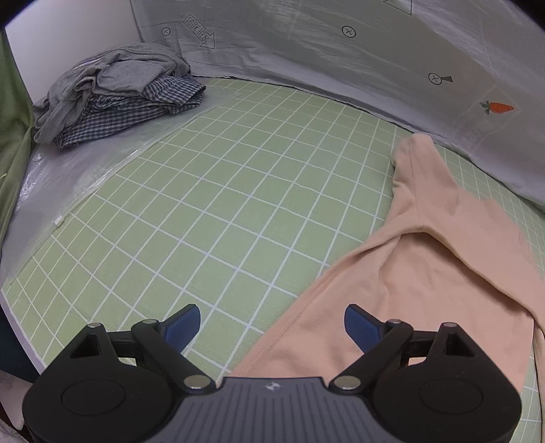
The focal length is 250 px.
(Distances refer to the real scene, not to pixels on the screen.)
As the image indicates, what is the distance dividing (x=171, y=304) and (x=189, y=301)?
0.02 metres

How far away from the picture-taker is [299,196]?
306 millimetres

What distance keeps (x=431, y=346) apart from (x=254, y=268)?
0.20m

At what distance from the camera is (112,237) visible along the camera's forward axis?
0.888 ft

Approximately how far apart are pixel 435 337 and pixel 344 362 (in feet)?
0.47

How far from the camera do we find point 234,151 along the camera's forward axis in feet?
1.15

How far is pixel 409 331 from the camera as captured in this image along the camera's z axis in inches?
3.38

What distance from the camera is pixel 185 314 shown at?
0.11 metres

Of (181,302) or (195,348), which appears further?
(181,302)

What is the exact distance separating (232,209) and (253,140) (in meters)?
0.14

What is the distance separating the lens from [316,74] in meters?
0.45

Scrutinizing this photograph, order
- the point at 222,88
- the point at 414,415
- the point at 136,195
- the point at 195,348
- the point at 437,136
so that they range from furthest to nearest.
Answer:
the point at 222,88 → the point at 437,136 → the point at 136,195 → the point at 195,348 → the point at 414,415

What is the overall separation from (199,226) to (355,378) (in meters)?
0.25

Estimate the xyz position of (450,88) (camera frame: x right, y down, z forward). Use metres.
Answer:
(0.334, -0.299, 0.313)

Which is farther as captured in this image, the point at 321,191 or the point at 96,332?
the point at 321,191

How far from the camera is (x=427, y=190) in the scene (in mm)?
289

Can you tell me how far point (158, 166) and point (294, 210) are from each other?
8.34 inches

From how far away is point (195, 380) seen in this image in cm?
6.0

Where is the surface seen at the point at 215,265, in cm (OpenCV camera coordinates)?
(-5.7, 1.7, 25.6)

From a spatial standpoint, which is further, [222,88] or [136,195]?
[222,88]

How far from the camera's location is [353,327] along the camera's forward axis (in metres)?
0.12

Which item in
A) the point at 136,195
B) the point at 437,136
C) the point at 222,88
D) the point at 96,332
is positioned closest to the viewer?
the point at 96,332

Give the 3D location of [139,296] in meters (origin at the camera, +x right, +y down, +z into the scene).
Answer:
(-0.135, 0.049, 0.234)
